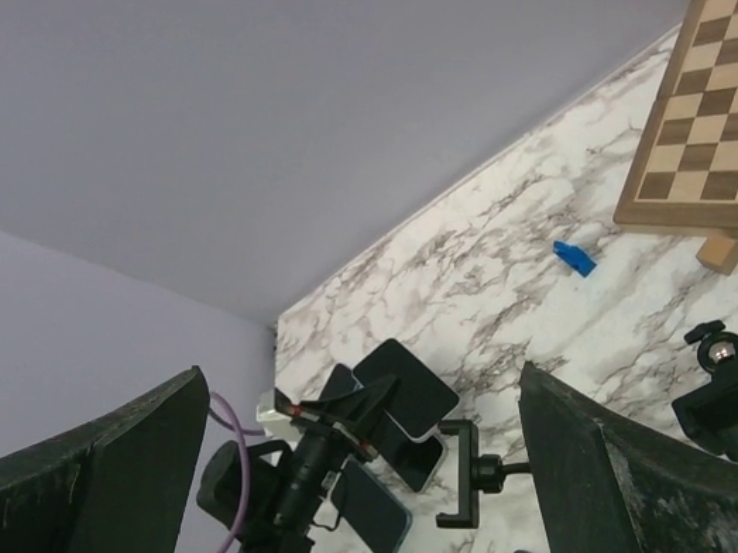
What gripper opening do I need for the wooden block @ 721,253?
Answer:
32 millimetres.
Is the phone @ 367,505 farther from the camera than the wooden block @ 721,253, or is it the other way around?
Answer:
The phone.
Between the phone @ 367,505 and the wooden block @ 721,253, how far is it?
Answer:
497 millimetres.
